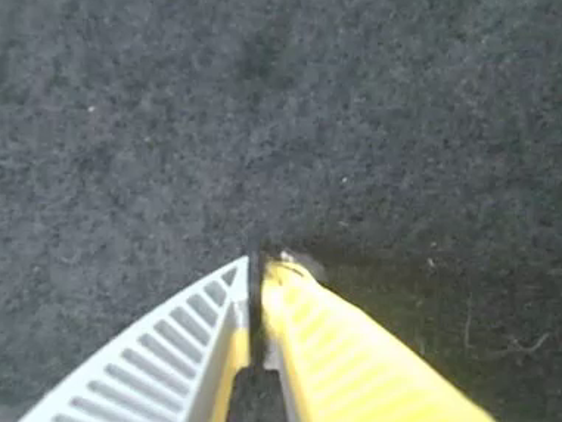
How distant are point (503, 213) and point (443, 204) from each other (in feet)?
0.036

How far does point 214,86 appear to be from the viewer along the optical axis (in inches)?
4.71

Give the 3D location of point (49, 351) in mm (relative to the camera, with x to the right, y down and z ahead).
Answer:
(-45, 27, 133)

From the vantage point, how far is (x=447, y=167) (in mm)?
120

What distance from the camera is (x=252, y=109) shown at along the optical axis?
4.72 inches

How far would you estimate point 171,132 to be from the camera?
122 mm

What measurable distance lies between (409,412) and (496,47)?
0.065 metres

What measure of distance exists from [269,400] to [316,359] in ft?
0.121

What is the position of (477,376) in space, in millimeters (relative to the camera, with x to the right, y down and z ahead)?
(37, 31, 127)

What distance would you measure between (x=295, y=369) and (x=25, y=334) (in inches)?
2.46

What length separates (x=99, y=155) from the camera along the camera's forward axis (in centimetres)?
12.4

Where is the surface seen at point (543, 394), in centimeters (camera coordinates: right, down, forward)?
(4.9, 3.4, 12.7)

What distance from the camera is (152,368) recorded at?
0.095 metres

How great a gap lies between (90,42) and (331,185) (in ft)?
0.165

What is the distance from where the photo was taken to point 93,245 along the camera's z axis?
0.128 metres

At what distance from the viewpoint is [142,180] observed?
0.407ft

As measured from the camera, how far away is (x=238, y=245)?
0.125m
